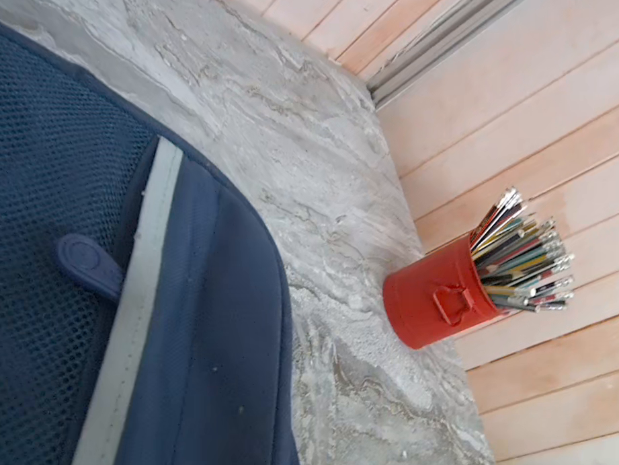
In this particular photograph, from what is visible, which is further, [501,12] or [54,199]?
[501,12]

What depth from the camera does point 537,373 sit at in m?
0.583

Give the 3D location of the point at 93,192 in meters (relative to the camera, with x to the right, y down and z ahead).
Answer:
(-0.072, -0.011, 0.183)

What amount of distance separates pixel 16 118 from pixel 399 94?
2.099 feet

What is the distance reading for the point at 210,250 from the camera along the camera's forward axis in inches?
8.25

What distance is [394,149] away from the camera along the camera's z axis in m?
0.749

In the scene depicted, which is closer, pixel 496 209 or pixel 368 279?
pixel 496 209

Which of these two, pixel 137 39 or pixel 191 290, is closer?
pixel 191 290

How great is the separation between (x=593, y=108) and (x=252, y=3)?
1.460 feet

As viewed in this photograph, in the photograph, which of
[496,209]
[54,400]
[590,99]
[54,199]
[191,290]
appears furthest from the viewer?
[590,99]

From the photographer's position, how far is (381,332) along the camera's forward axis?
47.3cm

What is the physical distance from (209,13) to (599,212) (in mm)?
505

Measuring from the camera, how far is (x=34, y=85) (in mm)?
190

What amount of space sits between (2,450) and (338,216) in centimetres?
39.7

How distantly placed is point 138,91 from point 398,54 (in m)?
0.452

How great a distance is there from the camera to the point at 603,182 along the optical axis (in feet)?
1.797

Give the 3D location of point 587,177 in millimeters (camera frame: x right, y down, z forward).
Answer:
(376, -72, 561)

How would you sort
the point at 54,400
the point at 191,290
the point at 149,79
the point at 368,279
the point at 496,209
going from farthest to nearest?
the point at 368,279 > the point at 496,209 > the point at 149,79 > the point at 191,290 > the point at 54,400

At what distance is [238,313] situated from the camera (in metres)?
0.205

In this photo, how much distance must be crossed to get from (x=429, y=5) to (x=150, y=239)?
597 millimetres

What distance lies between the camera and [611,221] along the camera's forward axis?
0.537 meters

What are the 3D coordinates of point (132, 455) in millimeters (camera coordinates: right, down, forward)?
(-54, 67, 151)

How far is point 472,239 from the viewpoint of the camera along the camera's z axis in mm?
454
